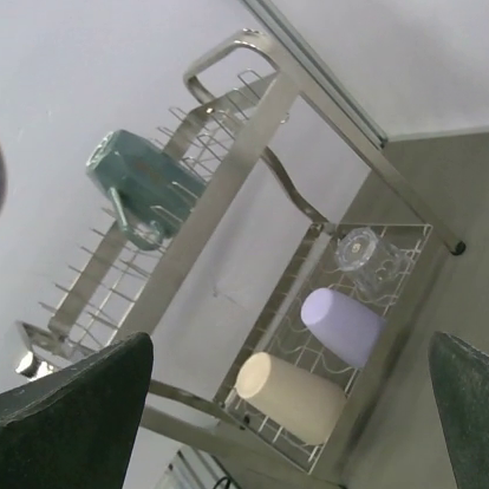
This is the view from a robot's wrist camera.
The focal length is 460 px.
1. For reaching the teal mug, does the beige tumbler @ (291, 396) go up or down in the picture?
up
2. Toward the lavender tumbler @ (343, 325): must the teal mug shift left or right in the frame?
right
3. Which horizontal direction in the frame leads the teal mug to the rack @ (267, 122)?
right
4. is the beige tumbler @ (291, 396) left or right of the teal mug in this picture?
right
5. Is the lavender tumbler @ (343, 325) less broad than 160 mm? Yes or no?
yes
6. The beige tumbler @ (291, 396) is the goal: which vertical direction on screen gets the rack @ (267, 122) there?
down
